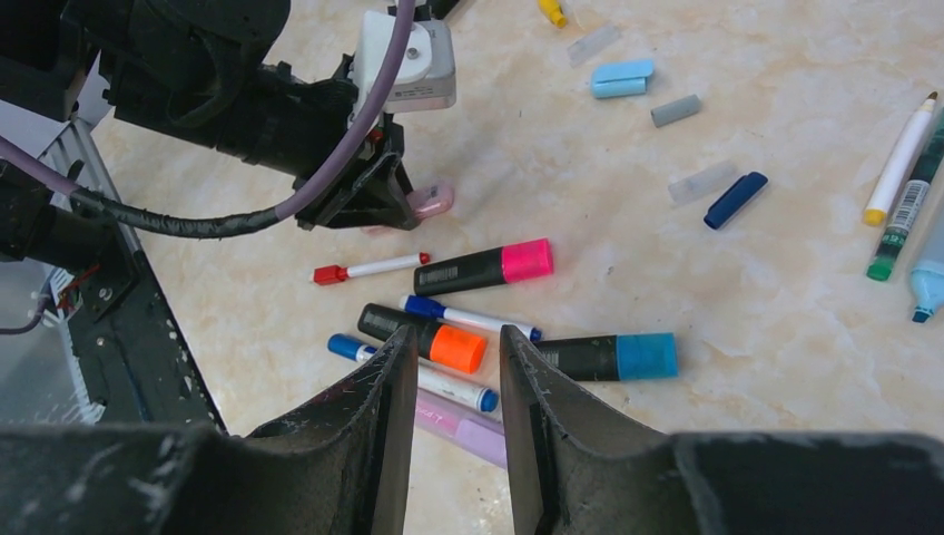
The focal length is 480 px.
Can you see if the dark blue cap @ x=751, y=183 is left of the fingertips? No
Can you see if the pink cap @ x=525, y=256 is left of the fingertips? No
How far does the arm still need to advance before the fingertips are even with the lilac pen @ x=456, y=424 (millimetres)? 44 mm
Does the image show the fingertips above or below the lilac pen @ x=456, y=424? Above
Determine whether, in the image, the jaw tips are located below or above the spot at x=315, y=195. Below
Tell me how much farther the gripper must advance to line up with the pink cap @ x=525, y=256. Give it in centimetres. 13.8 cm
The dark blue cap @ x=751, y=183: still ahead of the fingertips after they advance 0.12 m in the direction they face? Yes
